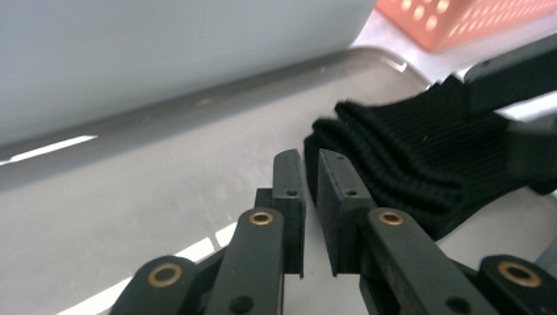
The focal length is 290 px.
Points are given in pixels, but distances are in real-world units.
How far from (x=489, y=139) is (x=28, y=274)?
25.0cm

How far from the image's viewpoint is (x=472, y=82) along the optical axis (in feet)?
0.374

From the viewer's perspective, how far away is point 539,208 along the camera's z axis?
0.169 m

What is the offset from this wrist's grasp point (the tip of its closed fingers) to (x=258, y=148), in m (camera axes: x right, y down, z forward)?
(-0.022, -0.011, 0.048)

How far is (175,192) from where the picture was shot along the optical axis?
5.43 inches

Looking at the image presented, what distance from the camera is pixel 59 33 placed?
104 millimetres

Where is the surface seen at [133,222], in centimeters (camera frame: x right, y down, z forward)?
(-6.5, 2.9, 12.7)

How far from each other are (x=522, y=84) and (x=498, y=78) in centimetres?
1.0

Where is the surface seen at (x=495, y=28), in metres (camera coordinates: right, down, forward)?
(0.222, -0.131, 0.287)

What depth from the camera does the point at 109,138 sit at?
149 mm

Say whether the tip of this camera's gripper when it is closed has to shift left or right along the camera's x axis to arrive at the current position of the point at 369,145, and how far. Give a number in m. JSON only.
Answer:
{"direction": "right", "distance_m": 0.043}

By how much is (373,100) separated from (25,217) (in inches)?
8.02

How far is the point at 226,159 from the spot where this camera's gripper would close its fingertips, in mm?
56

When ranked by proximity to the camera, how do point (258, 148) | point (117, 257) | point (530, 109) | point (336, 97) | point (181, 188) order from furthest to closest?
point (530, 109)
point (336, 97)
point (258, 148)
point (181, 188)
point (117, 257)

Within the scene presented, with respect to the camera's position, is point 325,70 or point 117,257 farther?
point 325,70

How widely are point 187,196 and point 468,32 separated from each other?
0.922 ft

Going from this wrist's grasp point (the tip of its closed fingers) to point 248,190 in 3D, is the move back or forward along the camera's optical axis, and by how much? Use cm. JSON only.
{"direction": "forward", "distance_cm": 3.2}

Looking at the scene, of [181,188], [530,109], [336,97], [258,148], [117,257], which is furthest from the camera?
[530,109]

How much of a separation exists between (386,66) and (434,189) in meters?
0.117

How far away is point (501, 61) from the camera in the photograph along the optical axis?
0.386ft

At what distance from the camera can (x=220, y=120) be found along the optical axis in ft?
0.550

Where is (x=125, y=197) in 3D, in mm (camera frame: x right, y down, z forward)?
(-71, 19, 132)

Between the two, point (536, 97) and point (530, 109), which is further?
point (530, 109)

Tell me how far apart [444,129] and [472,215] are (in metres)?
0.057

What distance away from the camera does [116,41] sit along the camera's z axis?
0.117m

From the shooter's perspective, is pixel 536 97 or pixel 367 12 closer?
pixel 536 97

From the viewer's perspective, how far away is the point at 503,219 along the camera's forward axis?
0.526 feet
